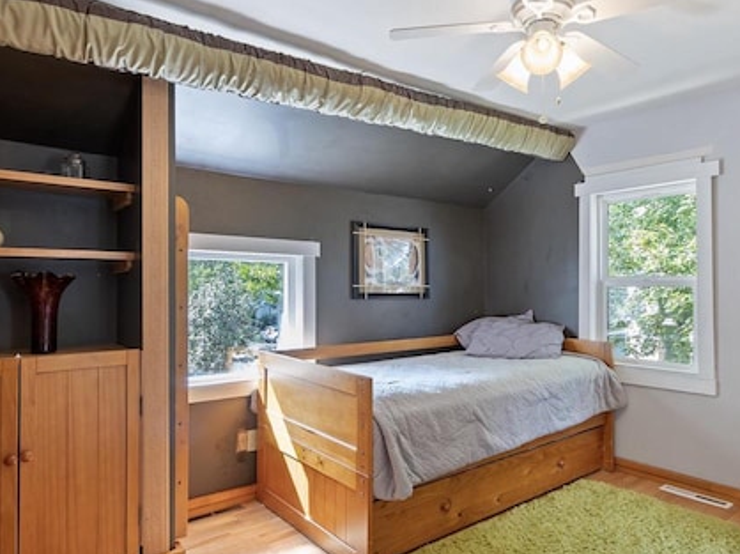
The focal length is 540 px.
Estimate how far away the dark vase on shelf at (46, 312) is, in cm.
204.3
